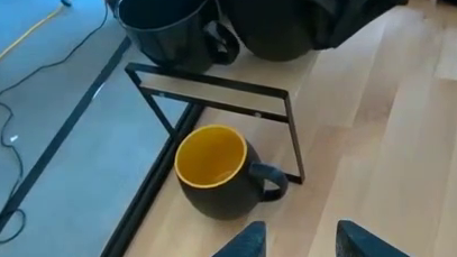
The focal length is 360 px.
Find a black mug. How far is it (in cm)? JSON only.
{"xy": [166, 8], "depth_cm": 41.0}
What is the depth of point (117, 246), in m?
0.488
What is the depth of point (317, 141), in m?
0.533
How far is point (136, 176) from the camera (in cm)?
159.2
